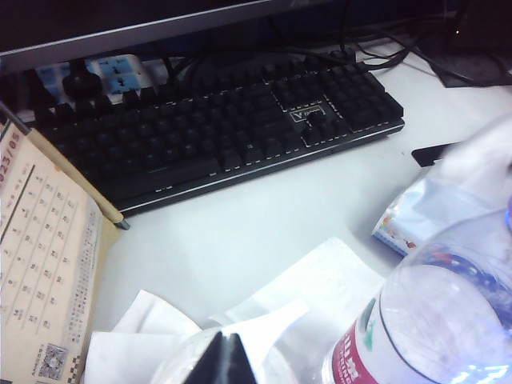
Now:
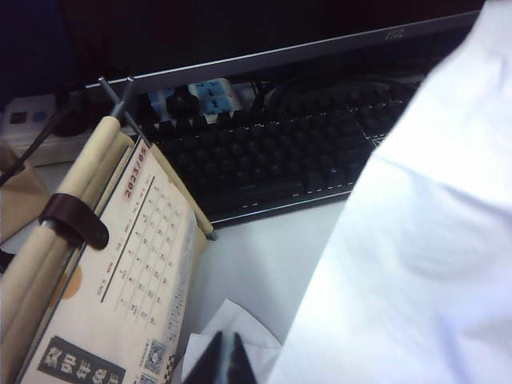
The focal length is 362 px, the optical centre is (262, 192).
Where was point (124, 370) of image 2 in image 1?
[10, 382]
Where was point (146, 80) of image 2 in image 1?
[17, 56]
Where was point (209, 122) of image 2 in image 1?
[114, 102]
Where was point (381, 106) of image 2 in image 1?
[296, 78]
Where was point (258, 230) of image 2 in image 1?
[176, 214]
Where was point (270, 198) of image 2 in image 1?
[184, 180]
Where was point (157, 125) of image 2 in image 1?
[52, 109]
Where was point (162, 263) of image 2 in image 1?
[53, 260]
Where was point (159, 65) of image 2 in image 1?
[32, 38]
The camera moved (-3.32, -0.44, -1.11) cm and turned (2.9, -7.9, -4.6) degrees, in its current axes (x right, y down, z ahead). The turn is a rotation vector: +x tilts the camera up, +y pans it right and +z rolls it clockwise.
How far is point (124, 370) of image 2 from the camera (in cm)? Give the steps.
In image 1: (10, 382)
Lens distortion: small
Without the rotation = (10, 382) rotated by (-2.9, 7.9, 4.6) degrees = (59, 371)
Disparity in x = 59 - 124 = -65 px
Pixels from centre = 59 - 262 = -203 px
Depth = (focal length * move right - pixels from centre * move ahead) / disparity = (362 * (-3.32) - (-203) * (-1.11)) / (-65) = (-1201.84 - 225.33) / (-65) = -1427.17 / (-65) = 22.0 cm
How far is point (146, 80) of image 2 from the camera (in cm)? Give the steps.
In image 1: (17, 56)
Lens distortion: small
Without the rotation = (17, 56) rotated by (-2.9, 7.9, 4.6) degrees = (97, 70)
Disparity in x = 97 - 146 = -49 px
Pixels from centre = 97 - 262 = -165 px
Depth = (focal length * move right - pixels from centre * move ahead) / disparity = (362 * (-3.32) - (-165) * (-1.11)) / (-49) = (-1201.84 - 183.15) / (-49) = -1384.99 / (-49) = 28.3 cm
